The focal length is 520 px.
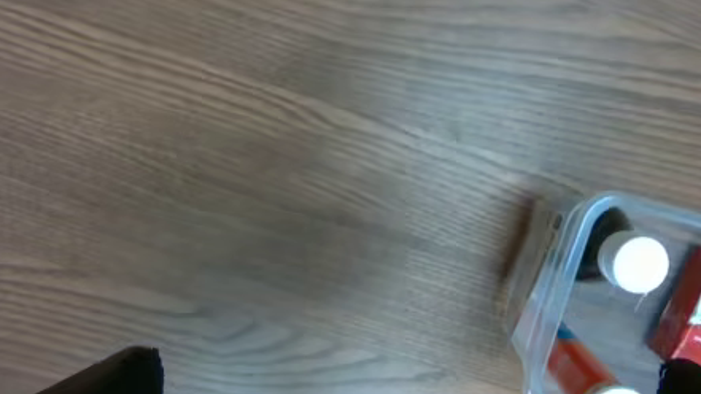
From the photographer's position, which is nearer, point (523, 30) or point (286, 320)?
point (523, 30)

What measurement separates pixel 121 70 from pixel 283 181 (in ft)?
0.418

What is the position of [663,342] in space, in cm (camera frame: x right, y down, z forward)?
(22.4, 10.4, 34.6)

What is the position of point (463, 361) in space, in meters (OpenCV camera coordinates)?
(0.084, 0.121, 0.374)

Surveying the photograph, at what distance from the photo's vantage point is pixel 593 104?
351 mm

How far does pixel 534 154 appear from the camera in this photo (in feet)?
1.169

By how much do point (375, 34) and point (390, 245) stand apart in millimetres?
146

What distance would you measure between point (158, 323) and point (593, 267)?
0.290 meters

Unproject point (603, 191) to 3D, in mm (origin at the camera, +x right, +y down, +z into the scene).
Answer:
(184, -4, 358)

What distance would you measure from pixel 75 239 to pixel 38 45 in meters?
0.129

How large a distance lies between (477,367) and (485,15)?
0.832 ft

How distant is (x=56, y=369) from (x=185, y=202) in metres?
0.148

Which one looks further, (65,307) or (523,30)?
(65,307)

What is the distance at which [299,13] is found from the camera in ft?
1.145

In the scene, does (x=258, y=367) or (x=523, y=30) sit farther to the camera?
(x=258, y=367)

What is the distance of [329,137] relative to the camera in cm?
35.8

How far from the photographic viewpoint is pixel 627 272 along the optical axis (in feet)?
0.815

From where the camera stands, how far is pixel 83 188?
14.38 inches

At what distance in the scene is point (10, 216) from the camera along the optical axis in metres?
0.369

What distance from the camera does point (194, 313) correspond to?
374 millimetres

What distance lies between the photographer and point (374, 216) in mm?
363
